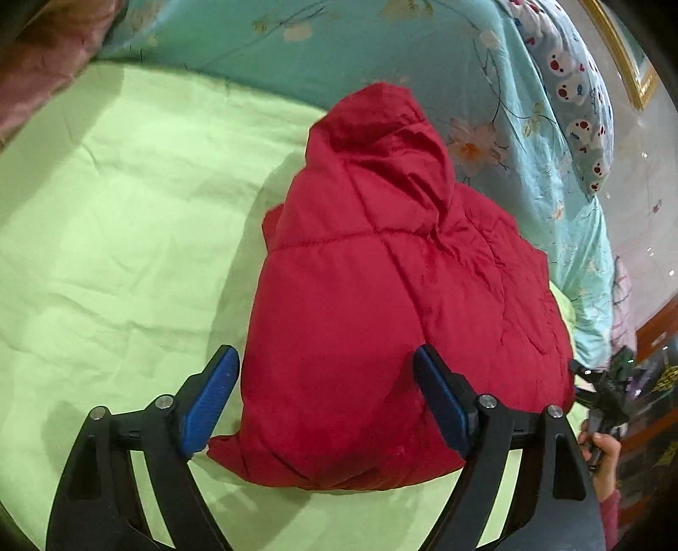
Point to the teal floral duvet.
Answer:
(296, 51)

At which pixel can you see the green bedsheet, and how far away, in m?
(118, 221), 0.144 m

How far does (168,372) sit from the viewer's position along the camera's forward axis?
12.6 cm

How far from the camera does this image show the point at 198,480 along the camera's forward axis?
0.101m

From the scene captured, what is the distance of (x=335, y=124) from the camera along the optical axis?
16.8 cm

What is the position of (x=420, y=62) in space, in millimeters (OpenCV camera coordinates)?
(109, -252, 214)

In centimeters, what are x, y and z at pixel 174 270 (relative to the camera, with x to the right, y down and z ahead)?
(-10.3, -0.5, 15.7)

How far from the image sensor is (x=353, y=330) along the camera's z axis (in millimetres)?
111

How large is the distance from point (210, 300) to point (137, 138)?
0.174 m

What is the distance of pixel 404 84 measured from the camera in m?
0.244

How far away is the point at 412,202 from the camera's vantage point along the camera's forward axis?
6.07 inches

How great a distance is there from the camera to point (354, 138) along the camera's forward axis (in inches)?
6.43

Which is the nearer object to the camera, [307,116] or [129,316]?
[129,316]

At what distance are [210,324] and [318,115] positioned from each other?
0.847 ft

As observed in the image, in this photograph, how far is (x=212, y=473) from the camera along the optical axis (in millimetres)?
107

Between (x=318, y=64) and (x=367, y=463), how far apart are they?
353 mm

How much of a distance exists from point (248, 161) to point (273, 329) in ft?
0.598

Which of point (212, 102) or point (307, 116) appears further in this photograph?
point (307, 116)

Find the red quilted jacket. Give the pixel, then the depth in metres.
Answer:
(398,305), 0.121 metres

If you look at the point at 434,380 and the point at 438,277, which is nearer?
the point at 434,380
